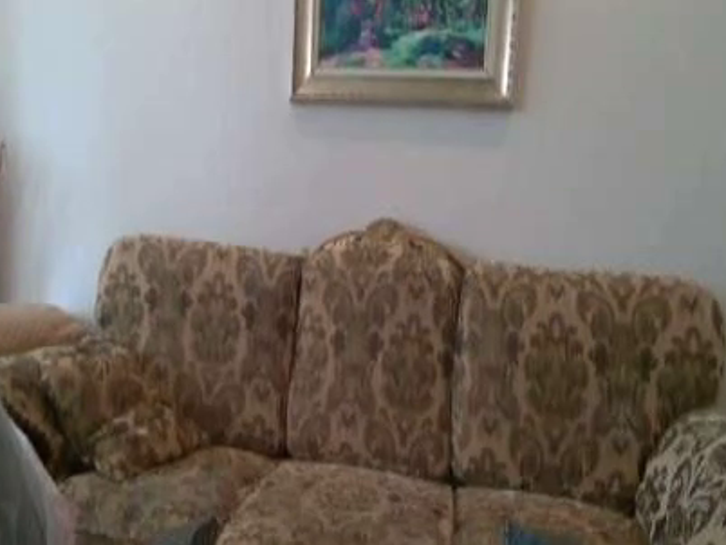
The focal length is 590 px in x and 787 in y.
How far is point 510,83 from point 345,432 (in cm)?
106.4

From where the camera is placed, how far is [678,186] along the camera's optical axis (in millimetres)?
2058

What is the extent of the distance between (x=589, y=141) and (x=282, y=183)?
110.4cm

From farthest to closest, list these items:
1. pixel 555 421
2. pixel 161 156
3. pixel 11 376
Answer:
pixel 161 156 → pixel 555 421 → pixel 11 376

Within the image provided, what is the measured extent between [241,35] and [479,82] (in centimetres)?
91.2

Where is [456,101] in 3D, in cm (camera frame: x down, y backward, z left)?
(-44.9, -215.7, -32.5)

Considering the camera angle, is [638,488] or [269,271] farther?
[269,271]

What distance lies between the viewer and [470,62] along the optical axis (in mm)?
2161

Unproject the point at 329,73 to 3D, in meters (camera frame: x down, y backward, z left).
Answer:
(-0.553, -2.243, 0.128)

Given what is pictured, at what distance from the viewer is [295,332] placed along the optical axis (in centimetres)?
198.4

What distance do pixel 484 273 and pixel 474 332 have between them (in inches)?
6.00

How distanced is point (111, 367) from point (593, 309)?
58.00 inches

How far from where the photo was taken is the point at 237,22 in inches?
90.99

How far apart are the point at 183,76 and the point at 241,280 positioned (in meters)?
0.757

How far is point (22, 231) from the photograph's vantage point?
2485 mm

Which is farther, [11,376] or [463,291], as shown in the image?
[463,291]

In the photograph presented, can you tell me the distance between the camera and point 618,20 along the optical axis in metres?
2.089

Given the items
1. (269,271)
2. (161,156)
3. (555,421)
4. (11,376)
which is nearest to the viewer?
(11,376)

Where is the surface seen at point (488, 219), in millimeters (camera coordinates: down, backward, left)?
(-139, -2162, -446)

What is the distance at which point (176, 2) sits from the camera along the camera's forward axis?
92.58 inches

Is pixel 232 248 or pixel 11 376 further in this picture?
pixel 232 248

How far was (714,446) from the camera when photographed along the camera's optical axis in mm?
1512

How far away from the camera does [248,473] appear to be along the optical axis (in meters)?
1.751
